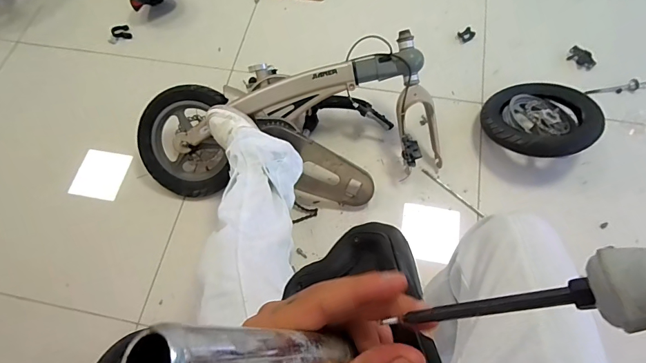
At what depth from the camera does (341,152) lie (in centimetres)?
109.0

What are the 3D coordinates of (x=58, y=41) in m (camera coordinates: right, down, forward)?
(-0.940, -0.499, 1.363)

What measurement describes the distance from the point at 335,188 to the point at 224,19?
30.81 inches

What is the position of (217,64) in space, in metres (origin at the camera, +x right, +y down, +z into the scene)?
(-0.354, -0.391, 1.281)

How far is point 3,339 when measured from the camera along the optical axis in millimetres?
1234

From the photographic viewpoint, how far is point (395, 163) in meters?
1.083

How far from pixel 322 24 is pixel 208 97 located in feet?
1.817

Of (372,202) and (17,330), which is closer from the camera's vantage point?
(372,202)

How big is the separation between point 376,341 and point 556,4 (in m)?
1.471

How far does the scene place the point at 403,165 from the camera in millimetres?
1070

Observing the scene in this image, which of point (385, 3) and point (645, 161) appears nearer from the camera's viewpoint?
point (645, 161)

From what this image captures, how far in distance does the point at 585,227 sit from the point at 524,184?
183mm

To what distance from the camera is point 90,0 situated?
1.434 metres

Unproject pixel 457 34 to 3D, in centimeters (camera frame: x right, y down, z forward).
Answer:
(44.1, -48.2, 125.4)

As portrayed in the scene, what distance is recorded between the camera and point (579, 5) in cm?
126.4

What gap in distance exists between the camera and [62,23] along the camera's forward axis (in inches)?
55.82

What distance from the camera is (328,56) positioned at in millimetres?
1325

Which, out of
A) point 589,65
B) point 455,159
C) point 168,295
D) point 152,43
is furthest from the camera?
point 152,43

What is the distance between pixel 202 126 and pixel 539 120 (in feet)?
2.934

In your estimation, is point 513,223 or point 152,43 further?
point 152,43

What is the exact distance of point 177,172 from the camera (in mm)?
1070

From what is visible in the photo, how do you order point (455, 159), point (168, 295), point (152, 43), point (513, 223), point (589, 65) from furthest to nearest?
1. point (152, 43)
2. point (589, 65)
3. point (455, 159)
4. point (168, 295)
5. point (513, 223)

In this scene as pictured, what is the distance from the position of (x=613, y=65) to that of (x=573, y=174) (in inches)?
16.05
